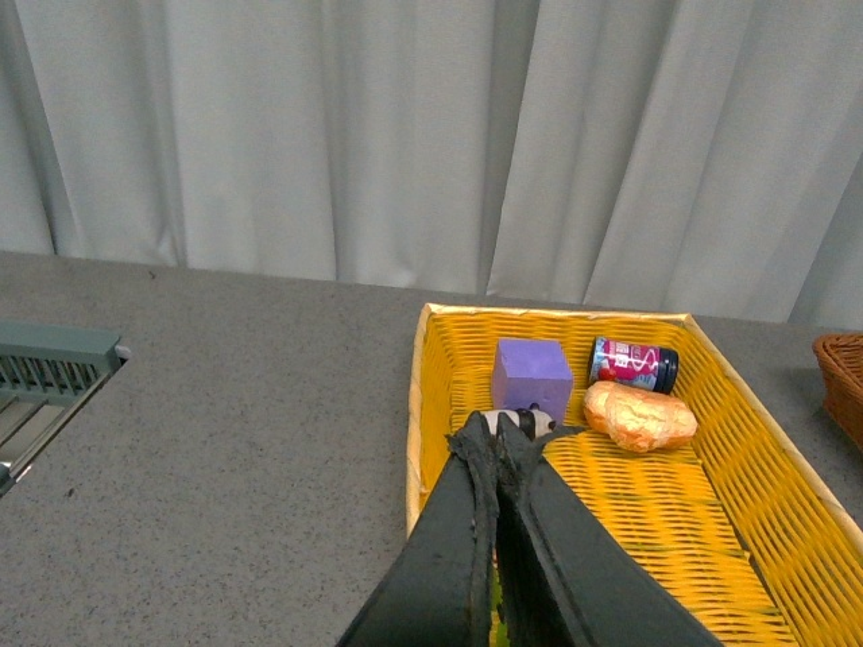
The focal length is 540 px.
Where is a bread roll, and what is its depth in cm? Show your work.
Pixel: (642, 421)
Edge pixels: (585, 407), (693, 434)
Size in the image = √((693 − 585)² + (434 − 407)²) = 111 px
True size ≈ 9.2 cm
Distance = focal length × true size ÷ size in the image = 540 × 9.2 ÷ 111 = 44.8 cm
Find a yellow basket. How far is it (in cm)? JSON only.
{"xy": [730, 518], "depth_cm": 42.4}
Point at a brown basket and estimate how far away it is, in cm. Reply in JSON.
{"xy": [838, 351], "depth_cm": 54.5}
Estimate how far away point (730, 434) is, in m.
0.456
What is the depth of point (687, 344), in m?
0.546
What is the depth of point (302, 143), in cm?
62.0
